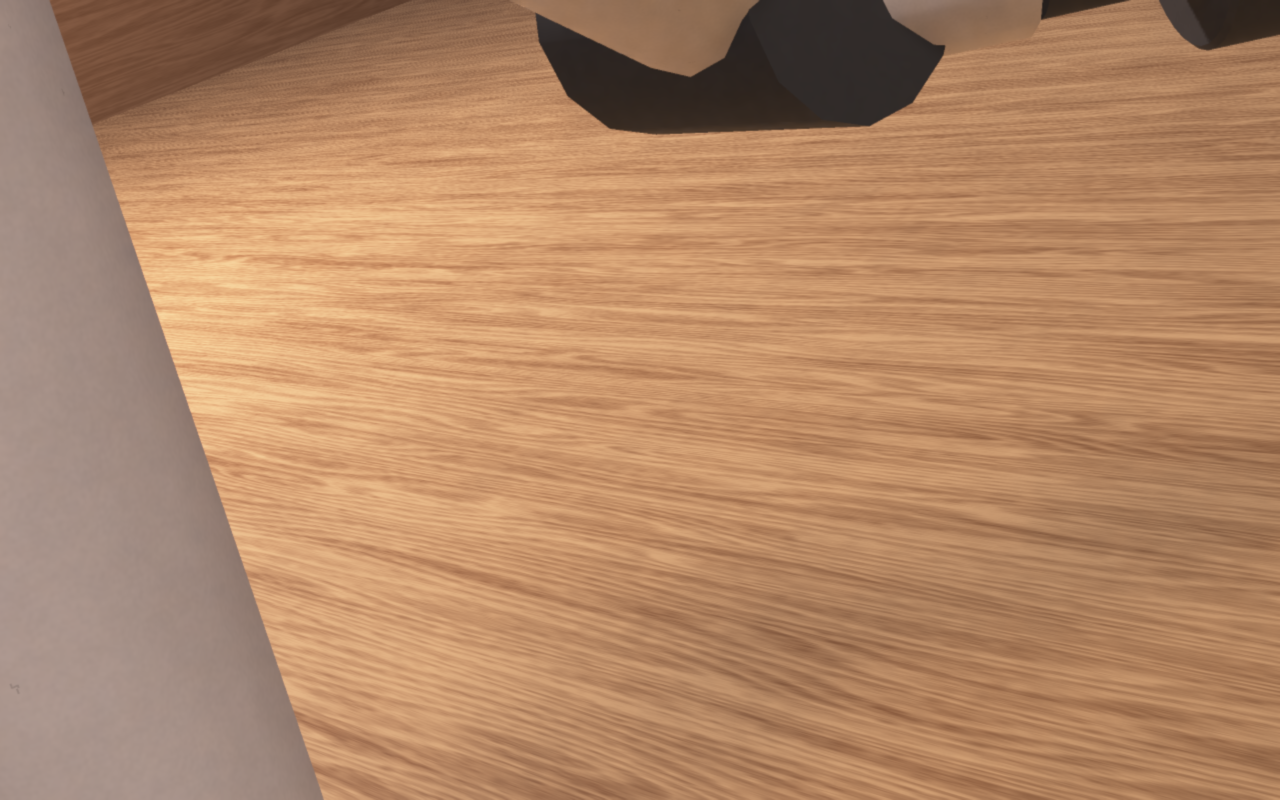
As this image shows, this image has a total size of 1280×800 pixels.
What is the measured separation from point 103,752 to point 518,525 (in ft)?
2.370

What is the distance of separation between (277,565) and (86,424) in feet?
2.574

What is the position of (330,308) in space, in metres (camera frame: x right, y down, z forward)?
(-0.249, -0.074, 1.441)

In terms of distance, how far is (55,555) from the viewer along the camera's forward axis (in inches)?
7.40

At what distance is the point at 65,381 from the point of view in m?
0.188

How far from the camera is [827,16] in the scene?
1.382 ft

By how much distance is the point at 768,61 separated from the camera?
1.348 ft

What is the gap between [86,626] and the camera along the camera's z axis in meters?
0.191

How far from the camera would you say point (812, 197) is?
52.73 inches

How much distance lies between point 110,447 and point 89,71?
309.4cm

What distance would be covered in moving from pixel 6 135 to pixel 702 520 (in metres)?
0.686

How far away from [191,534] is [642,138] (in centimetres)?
152.9

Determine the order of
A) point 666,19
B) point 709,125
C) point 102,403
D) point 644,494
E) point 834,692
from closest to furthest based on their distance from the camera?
point 102,403
point 666,19
point 709,125
point 834,692
point 644,494

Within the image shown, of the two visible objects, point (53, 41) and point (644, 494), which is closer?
point (53, 41)

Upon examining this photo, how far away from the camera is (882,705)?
66.0cm

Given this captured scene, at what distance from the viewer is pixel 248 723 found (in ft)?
0.684

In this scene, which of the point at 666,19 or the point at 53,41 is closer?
the point at 53,41

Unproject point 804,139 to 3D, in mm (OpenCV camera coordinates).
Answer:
(139, -221, 1518)

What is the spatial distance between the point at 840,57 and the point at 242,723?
0.265 metres

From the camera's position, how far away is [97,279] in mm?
192

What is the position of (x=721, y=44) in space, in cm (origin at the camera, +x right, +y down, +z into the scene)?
(1.9, -8.2, 41.3)

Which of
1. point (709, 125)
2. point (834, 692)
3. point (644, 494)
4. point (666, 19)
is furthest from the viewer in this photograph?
point (644, 494)
